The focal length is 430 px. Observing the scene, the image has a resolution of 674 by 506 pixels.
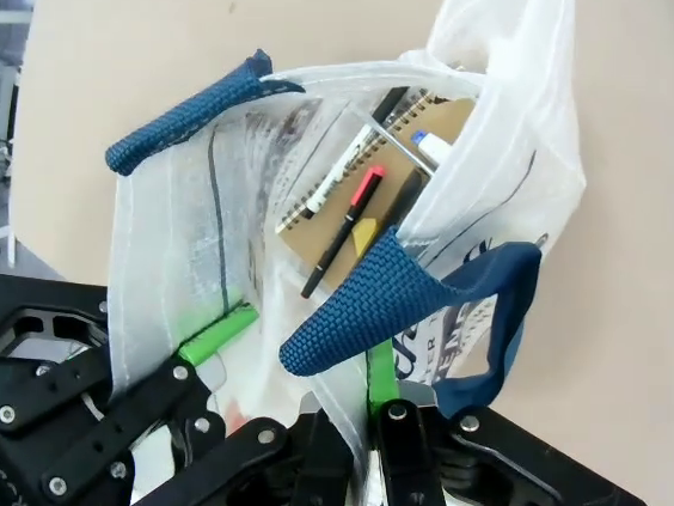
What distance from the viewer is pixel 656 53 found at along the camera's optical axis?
249 millimetres

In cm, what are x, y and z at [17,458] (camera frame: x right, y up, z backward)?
(-9.1, -5.9, -8.9)

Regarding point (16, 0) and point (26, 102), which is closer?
point (26, 102)

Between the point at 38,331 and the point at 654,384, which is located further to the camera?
the point at 654,384

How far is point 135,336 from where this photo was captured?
126mm

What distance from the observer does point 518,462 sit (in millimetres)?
83

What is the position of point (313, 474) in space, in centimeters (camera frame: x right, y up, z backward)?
(-0.5, -4.8, -8.5)

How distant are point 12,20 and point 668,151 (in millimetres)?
2187

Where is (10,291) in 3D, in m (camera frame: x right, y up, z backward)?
(-0.113, -0.013, -0.119)

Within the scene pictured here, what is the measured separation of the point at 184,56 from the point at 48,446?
390 mm

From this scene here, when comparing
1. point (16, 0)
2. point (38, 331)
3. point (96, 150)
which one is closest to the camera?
point (38, 331)

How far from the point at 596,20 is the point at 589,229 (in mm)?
169

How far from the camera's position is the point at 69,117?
1.513 feet

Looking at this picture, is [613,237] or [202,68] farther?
[202,68]

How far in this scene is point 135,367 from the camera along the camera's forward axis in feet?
0.417

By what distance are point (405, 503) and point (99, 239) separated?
0.525 metres

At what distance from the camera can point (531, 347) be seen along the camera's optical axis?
1.141 ft

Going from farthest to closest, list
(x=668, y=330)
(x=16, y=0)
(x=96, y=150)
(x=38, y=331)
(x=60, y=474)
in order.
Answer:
(x=16, y=0) → (x=96, y=150) → (x=668, y=330) → (x=38, y=331) → (x=60, y=474)

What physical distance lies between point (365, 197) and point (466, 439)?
0.275m

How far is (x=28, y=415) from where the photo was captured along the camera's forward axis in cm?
9.6

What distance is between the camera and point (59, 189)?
1.637ft

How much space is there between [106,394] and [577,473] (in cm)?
13.4

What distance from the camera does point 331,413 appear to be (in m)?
0.098
